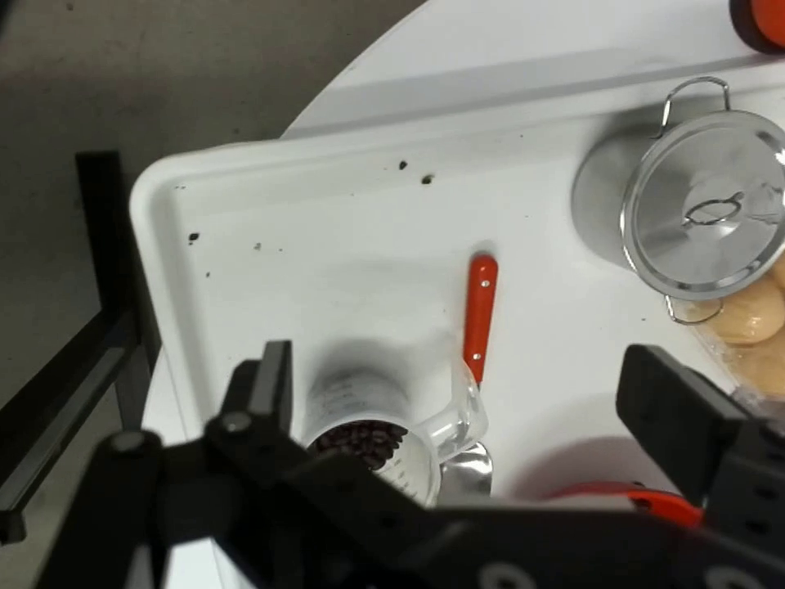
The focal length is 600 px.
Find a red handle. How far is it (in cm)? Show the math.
Pixel: (483, 272)
Edge pixels: (470, 369), (486, 254)
Size in the image = sqrt((486 - 470)^2 + (369 - 254)^2) = 116 px
Real size: about 8.0 cm
Depth = focal length * real size / size in the image = 600 * 8.0 / 116 = 41.4 cm
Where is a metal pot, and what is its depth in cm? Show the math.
Pixel: (687, 191)
Edge pixels: (620, 133), (773, 262)
Size in the image = sqrt((773 - 620)^2 + (262 - 133)^2) = 200 px
Real size: about 11.3 cm
Depth = focal length * real size / size in the image = 600 * 11.3 / 200 = 33.9 cm
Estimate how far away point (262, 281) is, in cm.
38.6
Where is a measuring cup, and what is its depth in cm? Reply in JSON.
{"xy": [356, 395], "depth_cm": 36.7}
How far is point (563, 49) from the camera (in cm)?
36.3
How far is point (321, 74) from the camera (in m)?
1.090
